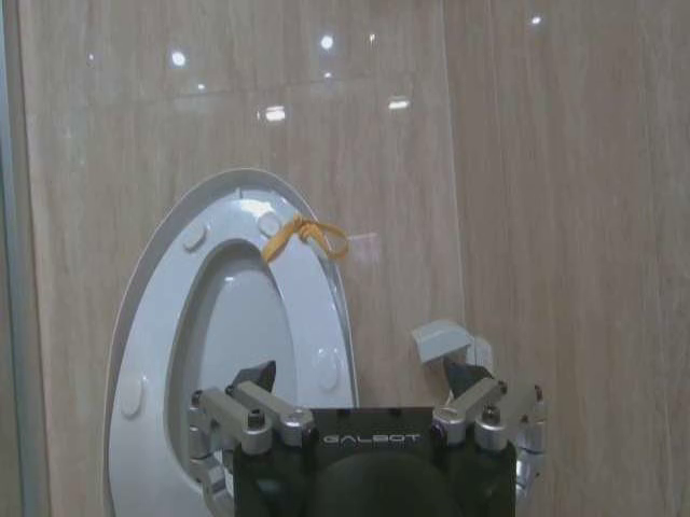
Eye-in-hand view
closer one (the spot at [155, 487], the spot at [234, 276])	the spot at [155, 487]
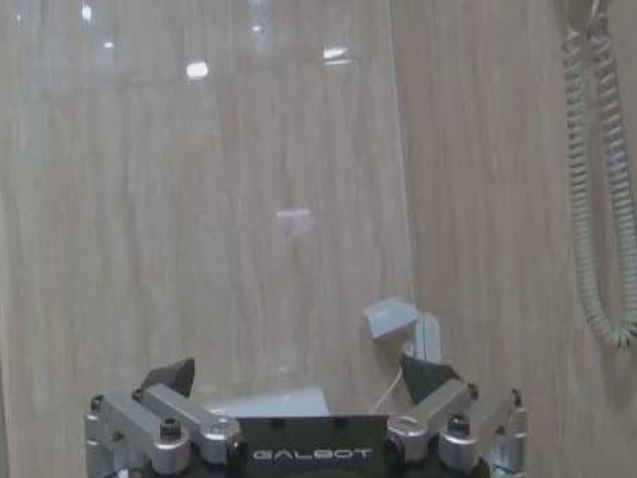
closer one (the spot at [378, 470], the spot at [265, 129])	the spot at [378, 470]
